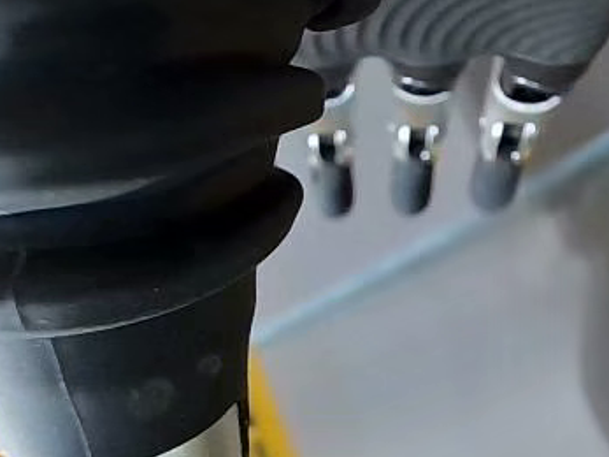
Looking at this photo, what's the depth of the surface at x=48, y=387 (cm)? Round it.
7 cm
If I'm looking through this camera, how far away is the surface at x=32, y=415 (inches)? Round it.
3 in
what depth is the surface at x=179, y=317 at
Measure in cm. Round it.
7 cm
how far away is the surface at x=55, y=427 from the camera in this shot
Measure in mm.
75 mm
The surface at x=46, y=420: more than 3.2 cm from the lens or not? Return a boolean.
true
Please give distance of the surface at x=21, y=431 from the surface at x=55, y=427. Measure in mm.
5 mm
